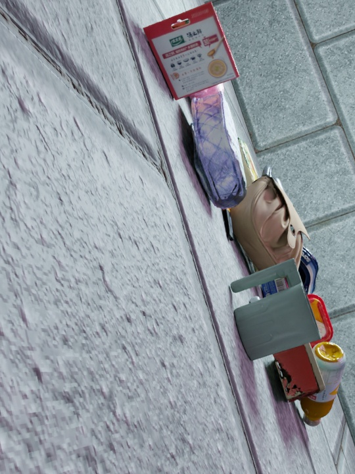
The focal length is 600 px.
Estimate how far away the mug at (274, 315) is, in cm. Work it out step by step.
Endpoints: (257, 271), (285, 351)
Physical span: about 11.9 cm
Span in the image = sqrt((285 - 257)^2 + (351 - 271)^2) = 85 px
Distance = focal length * physical span / span in the image = 600 * 11.9 / 85 = 84.0 cm
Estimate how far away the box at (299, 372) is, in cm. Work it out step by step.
Endpoints: (291, 348), (306, 396)
Physical span: about 8.6 cm
Span in the image = sqrt((306 - 291)^2 + (396 - 348)^2) = 50 px
Distance = focal length * physical span / span in the image = 600 * 8.6 / 50 = 103.2 cm
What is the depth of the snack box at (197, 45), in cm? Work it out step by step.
Endpoints: (176, 14), (205, 89)
Physical span: about 12.6 cm
Span in the image = sqrt((205 - 176)^2 + (89 - 14)^2) = 80 px
Distance = focal length * physical span / span in the image = 600 * 12.6 / 80 = 94.5 cm
